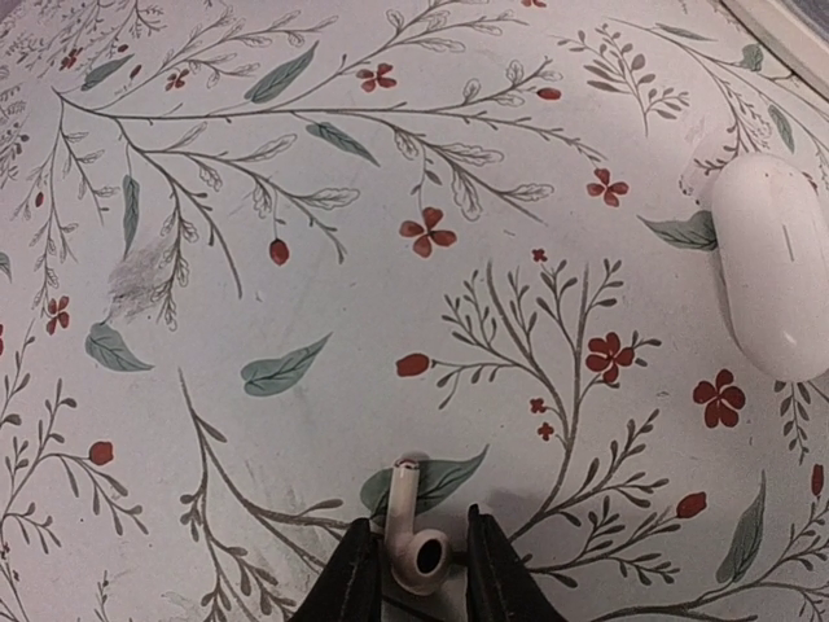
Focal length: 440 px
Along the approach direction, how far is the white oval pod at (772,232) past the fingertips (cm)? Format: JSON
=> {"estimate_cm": 2.4}
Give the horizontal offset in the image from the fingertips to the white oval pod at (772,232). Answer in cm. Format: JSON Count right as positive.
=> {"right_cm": 9.0}
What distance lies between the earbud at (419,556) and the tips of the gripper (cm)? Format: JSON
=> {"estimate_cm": 0.5}
